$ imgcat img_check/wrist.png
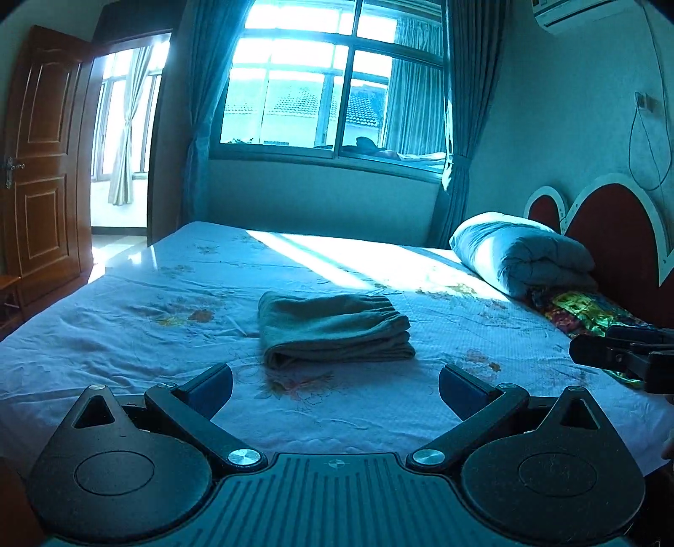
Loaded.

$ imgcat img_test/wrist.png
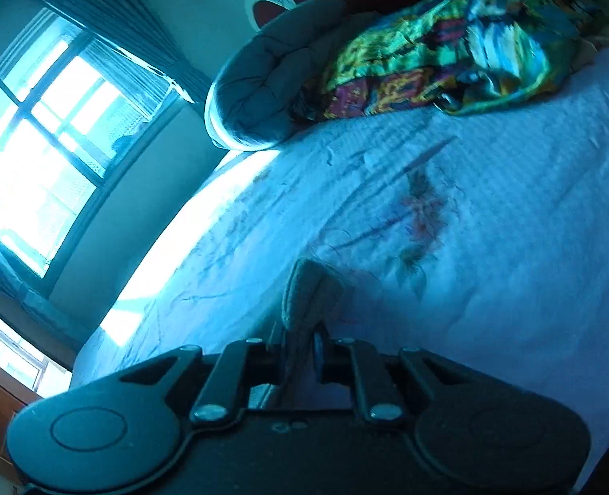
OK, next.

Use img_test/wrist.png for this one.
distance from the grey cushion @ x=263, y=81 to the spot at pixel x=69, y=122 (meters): 2.11
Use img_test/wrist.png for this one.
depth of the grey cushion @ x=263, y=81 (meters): 0.65
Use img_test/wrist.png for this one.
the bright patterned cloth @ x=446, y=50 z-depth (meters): 0.30
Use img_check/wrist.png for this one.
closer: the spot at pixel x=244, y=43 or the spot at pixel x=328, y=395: spot at pixel x=328, y=395
